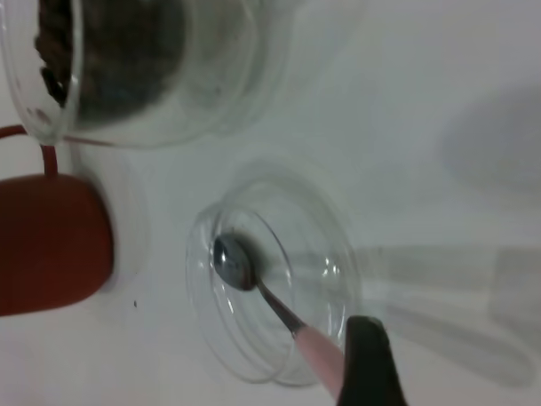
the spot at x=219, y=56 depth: 21.8 cm
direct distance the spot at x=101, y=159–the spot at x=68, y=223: 4.7 cm
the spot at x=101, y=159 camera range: 35.5 cm
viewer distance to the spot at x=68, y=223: 33.7 cm
